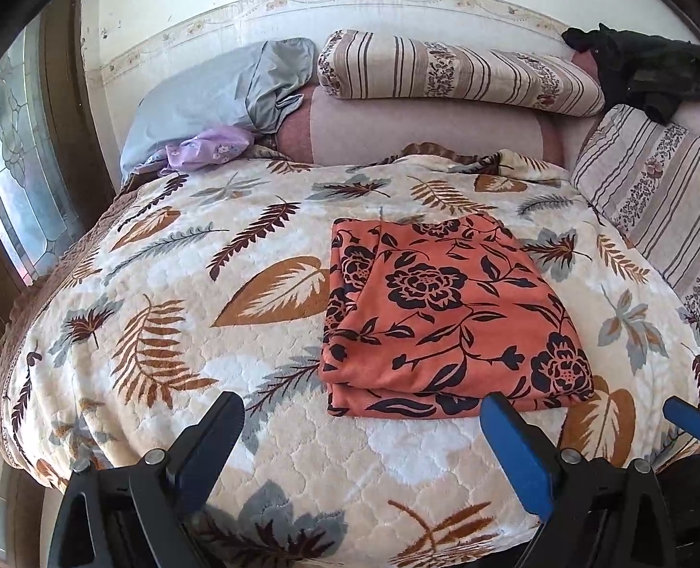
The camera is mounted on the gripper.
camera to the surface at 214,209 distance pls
Around 19.8 inches.
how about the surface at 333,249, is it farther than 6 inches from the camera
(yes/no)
Yes.
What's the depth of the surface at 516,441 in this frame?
Around 3.0 inches.
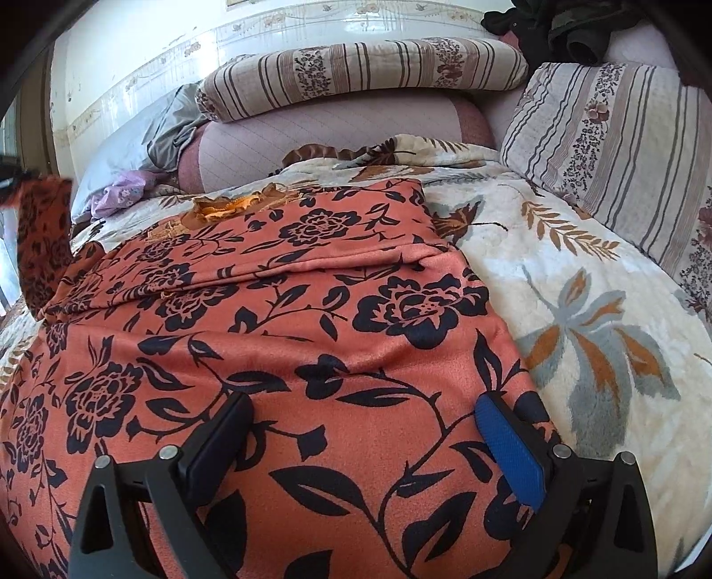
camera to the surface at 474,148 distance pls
Around 18.7 inches.
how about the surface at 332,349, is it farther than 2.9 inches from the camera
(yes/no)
Yes.
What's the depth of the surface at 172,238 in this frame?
Around 10.8 inches.
